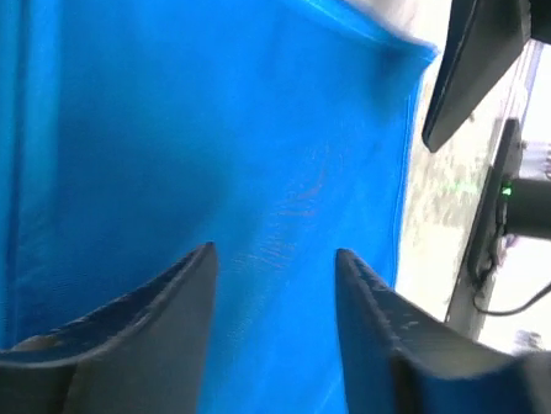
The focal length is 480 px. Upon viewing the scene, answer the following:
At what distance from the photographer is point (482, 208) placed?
1.572 feet

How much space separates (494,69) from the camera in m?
0.214

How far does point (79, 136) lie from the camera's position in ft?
0.418

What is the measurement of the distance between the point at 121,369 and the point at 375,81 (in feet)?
0.696

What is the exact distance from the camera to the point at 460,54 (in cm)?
19.3

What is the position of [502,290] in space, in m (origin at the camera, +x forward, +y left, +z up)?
(0.614, -0.294, -0.108)

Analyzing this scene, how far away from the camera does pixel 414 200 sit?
331mm

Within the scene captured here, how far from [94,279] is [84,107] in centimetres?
4.7

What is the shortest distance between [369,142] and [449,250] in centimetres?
19.6

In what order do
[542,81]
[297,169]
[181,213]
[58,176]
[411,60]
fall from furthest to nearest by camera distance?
[542,81], [411,60], [297,169], [181,213], [58,176]

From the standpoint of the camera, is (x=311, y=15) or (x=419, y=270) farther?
(x=419, y=270)

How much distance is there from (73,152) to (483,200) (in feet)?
1.454

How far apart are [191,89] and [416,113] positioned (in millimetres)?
180

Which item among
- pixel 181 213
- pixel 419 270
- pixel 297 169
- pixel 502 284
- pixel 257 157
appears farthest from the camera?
pixel 502 284

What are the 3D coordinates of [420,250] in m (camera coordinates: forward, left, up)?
(0.352, -0.107, -0.032)

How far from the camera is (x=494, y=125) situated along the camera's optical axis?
1.600ft

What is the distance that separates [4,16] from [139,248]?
70mm

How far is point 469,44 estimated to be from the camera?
0.193 metres

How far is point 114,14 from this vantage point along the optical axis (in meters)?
0.130

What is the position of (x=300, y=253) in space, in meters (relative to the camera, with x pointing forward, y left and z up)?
(0.220, -0.011, -0.021)

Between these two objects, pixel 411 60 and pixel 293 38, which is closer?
pixel 293 38

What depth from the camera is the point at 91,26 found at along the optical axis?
0.412 ft
